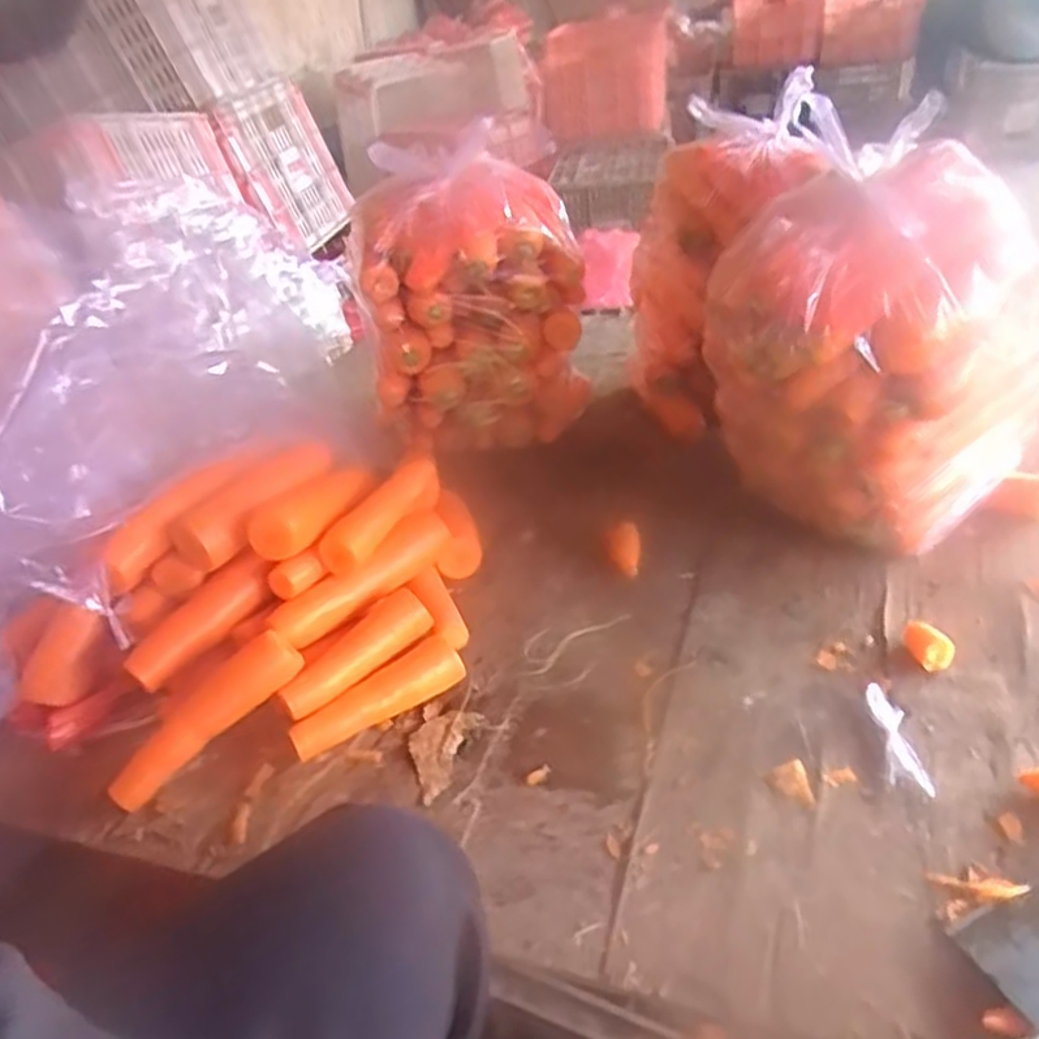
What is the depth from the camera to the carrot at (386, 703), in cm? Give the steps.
Edge pixels: (297, 754), (456, 651)
True size across the line of sight ≈ 15.2 cm
Apparent size = √((456 - 297)² + (754 - 651)²) = 189 px
Focal length ≈ 850 px
Distance = focal length · true size / apparent size = 850 · 15.2 / 189 = 68.4 cm
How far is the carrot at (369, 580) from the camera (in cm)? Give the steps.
Edge pixels: (281, 637), (444, 523)
True size across the line of sight ≈ 17.2 cm
Apparent size = √((444 - 281)² + (637 - 523)²) = 199 px
Distance = focal length · true size / apparent size = 850 · 17.2 / 199 = 73.5 cm
